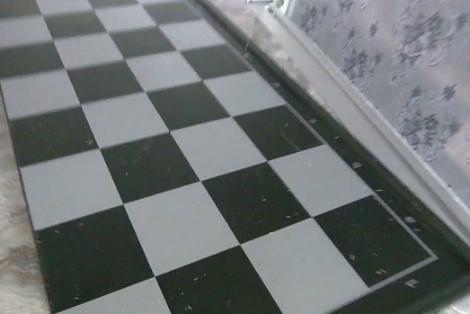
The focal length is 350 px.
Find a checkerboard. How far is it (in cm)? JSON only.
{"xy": [203, 227], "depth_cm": 15.9}
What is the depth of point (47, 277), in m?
0.138
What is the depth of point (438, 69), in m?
0.305
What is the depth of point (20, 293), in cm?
17.3
